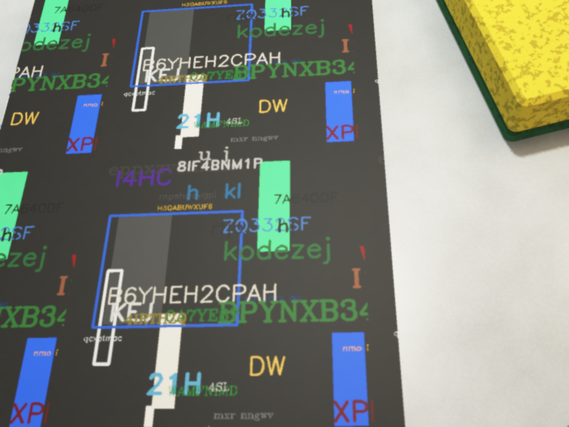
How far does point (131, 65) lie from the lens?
25.5 cm

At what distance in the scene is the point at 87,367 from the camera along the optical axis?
19.7cm

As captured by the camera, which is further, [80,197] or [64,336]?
[80,197]

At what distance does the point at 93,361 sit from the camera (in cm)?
19.7

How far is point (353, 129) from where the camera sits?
0.230 meters

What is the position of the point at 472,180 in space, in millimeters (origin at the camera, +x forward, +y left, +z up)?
(242, -75, 13)

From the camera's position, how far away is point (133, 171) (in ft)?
0.756

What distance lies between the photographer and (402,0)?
0.290m

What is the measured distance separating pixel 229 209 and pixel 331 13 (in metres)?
0.100

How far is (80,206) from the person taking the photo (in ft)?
0.739

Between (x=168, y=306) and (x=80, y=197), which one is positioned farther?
(x=80, y=197)

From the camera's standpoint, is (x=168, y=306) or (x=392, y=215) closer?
(x=168, y=306)

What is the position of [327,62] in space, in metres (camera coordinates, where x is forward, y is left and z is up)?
(0.246, -0.017, 0.061)

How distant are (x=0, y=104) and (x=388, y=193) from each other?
0.601ft

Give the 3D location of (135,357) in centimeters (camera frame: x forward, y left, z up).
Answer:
(19.7, 4.8, -4.6)

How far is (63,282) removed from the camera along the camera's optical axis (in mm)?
212

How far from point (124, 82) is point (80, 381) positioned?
121 mm

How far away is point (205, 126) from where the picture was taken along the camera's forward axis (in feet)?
0.777

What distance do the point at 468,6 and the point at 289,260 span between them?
133mm

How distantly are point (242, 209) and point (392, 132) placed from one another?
0.256 feet
